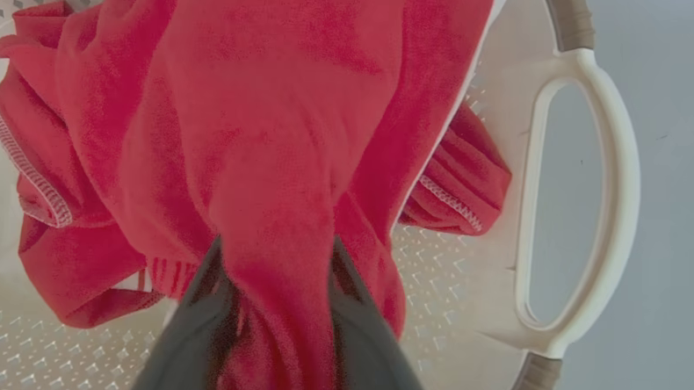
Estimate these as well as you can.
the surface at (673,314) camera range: 406mm
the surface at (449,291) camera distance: 183mm
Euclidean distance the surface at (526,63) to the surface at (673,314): 364mm
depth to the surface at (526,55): 149mm
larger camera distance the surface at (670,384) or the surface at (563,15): the surface at (670,384)
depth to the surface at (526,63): 150mm
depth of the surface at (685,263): 411mm
